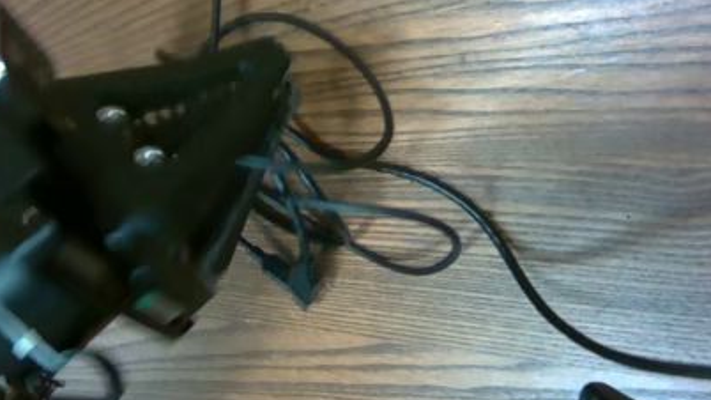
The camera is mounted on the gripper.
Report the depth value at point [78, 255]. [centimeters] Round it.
approx. 15cm
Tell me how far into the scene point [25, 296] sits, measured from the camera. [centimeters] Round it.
approx. 16cm
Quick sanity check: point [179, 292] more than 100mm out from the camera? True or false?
true
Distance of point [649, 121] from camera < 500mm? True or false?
true
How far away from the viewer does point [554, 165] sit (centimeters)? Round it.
approx. 25cm
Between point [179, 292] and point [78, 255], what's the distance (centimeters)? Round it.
approx. 4cm
